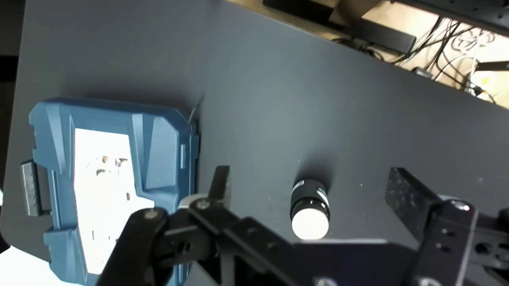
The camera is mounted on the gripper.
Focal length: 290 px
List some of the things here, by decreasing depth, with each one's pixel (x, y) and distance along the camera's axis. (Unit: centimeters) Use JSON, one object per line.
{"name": "black cable", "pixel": [445, 38], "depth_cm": 112.8}
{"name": "blue plastic tool case", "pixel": [163, 142], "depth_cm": 47.3}
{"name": "black bottle white cap", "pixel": [310, 216], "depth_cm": 43.3}

